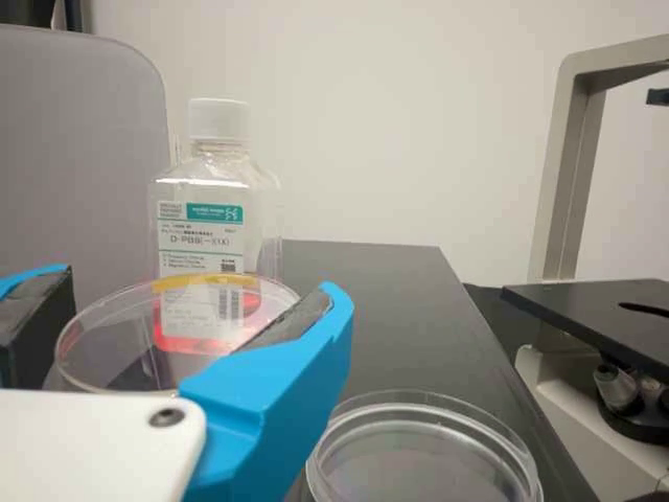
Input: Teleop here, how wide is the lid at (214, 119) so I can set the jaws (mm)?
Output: roughly 25 mm
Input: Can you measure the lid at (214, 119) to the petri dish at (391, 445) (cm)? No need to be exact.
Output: Estimated: 21 cm.
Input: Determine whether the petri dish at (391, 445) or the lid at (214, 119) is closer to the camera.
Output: It looks like the petri dish is nearer.
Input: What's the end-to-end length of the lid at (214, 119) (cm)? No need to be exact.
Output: I'd put the lid at (214, 119) at 4 cm.
